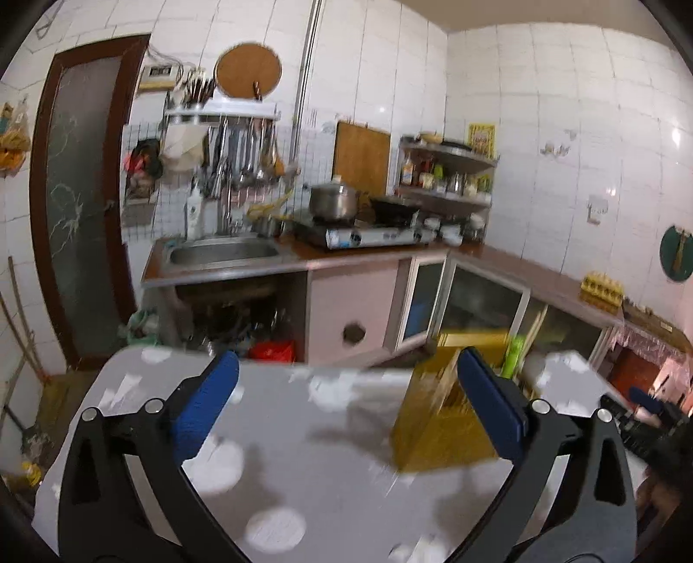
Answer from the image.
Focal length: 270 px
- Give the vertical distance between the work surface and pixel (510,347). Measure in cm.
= 15.0
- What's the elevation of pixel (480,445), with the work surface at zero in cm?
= 5.4
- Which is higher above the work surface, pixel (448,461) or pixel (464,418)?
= pixel (464,418)
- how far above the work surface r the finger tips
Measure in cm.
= 23.3
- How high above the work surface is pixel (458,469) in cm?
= 0.0
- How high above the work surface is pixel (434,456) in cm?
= 4.4
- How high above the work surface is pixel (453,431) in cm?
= 9.3
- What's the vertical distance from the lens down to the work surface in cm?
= 31.2
